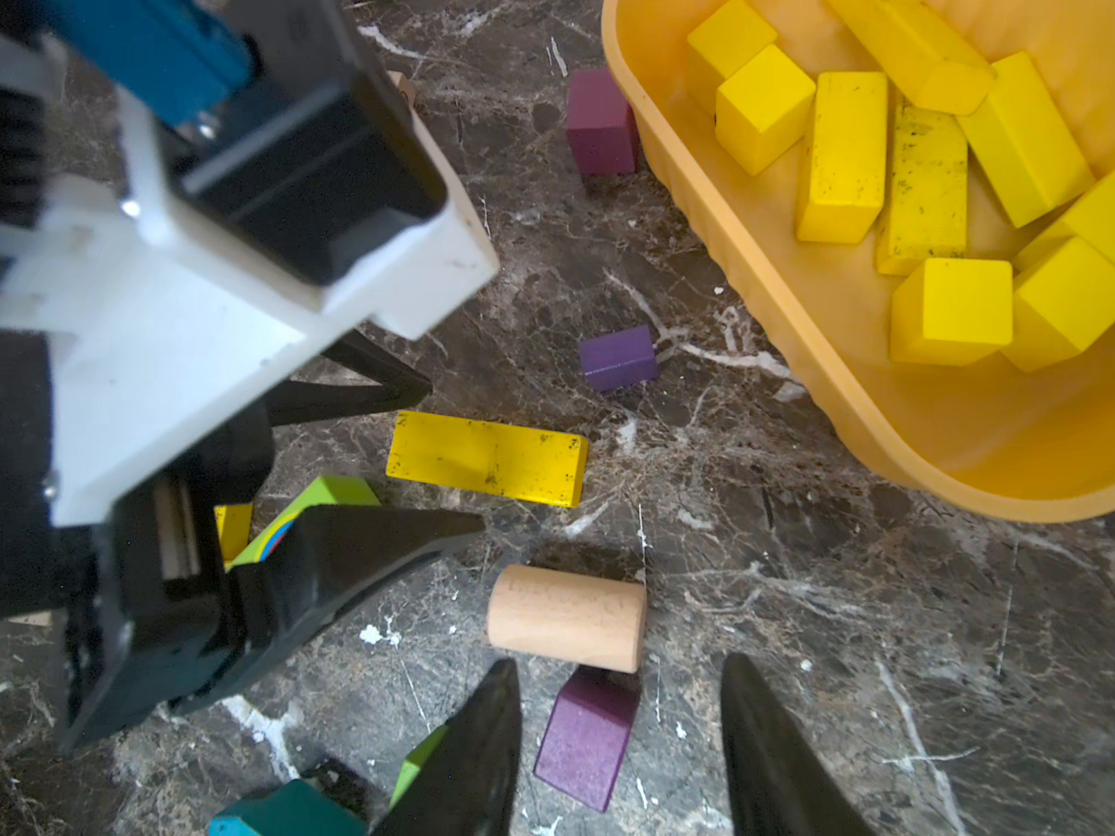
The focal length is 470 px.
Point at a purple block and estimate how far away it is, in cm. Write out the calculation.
Position in the image: (586, 733)
Edges: (549, 722), (626, 746)
Span in pixels = sqrt((626 - 549)^2 + (746 - 722)^2) = 81 px
Real span ≈ 2.9 cm
Distance = focal length * real span / span in pixels = 470 * 2.9 / 81 = 16.8 cm
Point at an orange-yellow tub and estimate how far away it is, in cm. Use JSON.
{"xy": [1037, 499], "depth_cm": 13.1}
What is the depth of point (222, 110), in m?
0.06
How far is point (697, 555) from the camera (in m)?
0.20
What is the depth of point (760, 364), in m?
0.21
